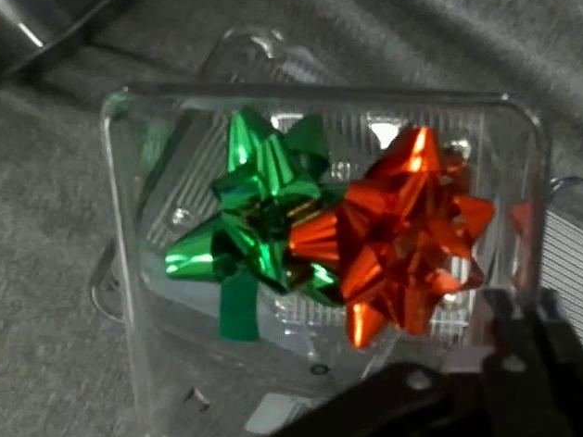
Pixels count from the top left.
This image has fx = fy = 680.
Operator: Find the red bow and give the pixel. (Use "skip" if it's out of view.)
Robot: (402,232)
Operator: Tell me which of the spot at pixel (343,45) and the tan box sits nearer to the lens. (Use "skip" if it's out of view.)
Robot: skip
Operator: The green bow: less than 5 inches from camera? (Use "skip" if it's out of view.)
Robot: No.
